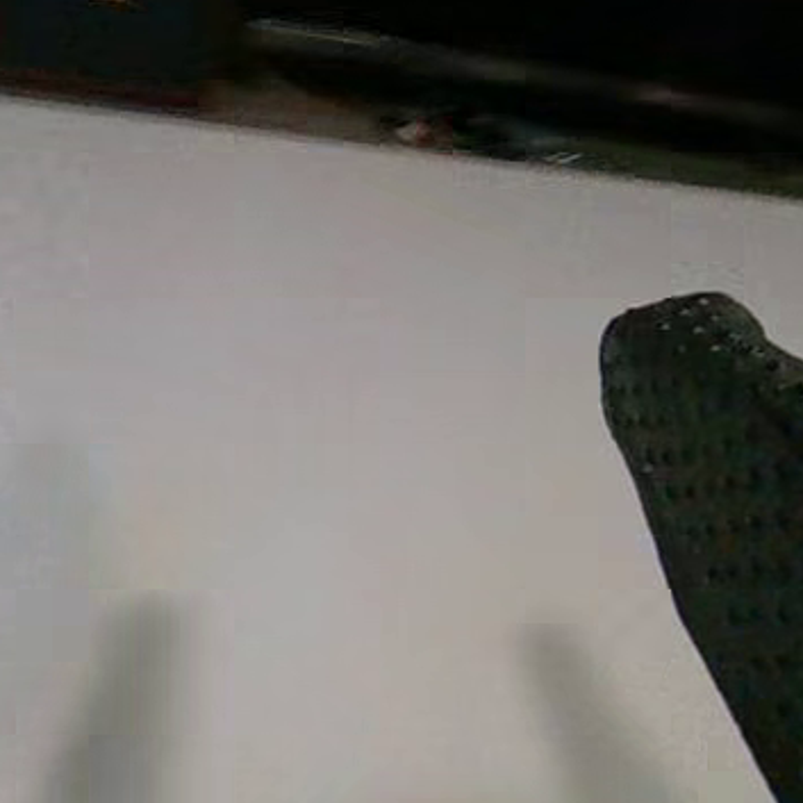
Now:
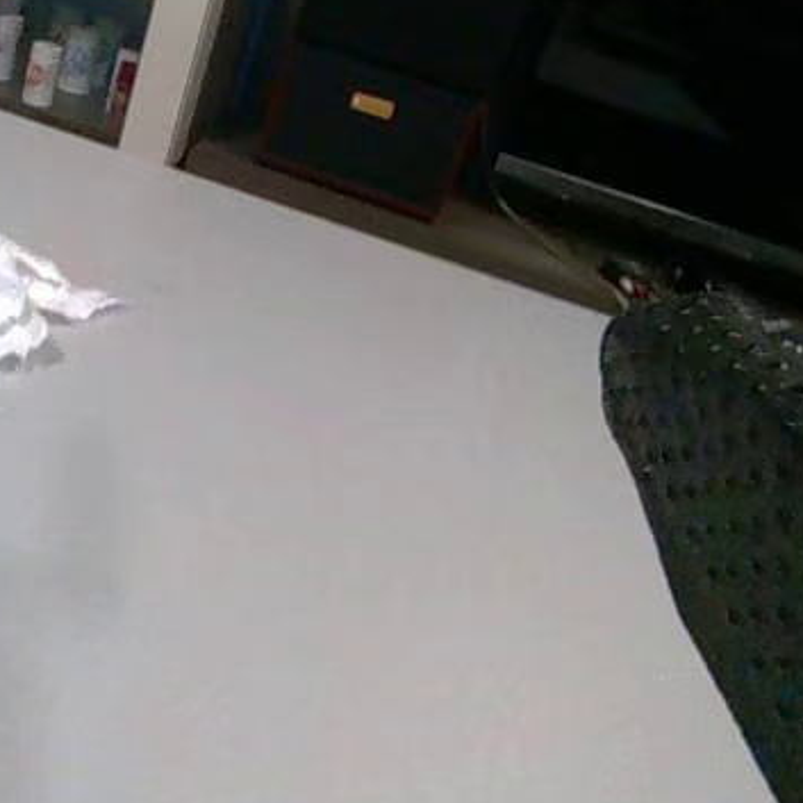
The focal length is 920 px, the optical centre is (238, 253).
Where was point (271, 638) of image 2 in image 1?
out of view
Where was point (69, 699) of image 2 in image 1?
out of view
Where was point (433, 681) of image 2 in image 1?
out of view
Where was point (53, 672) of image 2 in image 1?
out of view
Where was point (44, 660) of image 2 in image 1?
out of view
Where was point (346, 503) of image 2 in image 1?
out of view
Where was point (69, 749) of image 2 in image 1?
out of view
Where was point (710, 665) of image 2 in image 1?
on the gripper
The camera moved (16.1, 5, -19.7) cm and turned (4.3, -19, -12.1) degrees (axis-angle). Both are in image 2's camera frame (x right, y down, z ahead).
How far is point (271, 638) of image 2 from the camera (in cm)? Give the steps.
Match in image 1: out of view, so can't triangulate
Estimated depth ≈ 27.7 cm
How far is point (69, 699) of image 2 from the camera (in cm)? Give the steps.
Match in image 1: out of view, so can't triangulate
Estimated depth ≈ 23.9 cm
